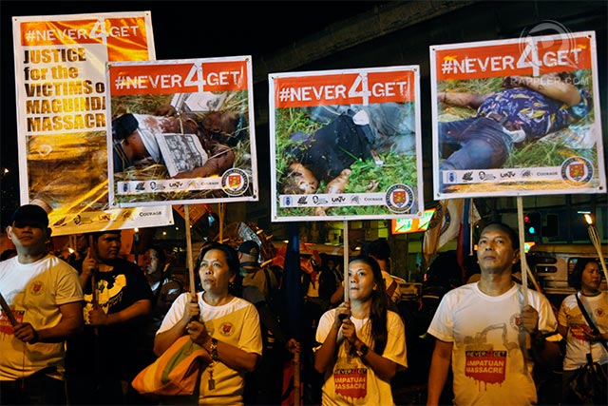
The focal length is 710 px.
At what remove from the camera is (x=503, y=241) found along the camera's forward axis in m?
5.02

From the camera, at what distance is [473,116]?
525 cm

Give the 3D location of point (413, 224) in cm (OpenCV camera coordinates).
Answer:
(440, 88, 2847)

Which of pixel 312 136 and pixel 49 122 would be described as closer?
pixel 312 136

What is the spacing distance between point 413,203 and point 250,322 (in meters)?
1.52

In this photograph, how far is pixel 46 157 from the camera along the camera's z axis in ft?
21.7

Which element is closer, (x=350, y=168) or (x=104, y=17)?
(x=350, y=168)

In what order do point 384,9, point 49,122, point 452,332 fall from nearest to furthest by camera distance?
point 452,332, point 49,122, point 384,9

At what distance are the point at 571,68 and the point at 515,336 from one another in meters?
1.96

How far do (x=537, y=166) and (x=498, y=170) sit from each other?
272 millimetres

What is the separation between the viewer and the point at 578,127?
5078mm

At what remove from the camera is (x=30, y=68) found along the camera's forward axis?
22.1 feet

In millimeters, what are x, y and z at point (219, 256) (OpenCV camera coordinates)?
(-636, 402, 5371)

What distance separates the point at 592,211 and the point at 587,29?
582 cm

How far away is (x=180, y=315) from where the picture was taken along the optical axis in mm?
5359

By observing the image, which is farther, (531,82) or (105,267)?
(105,267)

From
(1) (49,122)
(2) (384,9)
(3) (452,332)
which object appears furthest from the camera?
(2) (384,9)

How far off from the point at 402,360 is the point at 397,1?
1693 centimetres

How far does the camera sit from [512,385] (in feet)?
15.9

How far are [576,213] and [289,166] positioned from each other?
65.5 feet

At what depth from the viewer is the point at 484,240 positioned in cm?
507

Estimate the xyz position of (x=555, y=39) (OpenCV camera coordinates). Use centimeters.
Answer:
(182, -118, 514)

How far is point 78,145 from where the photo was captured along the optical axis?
6664mm
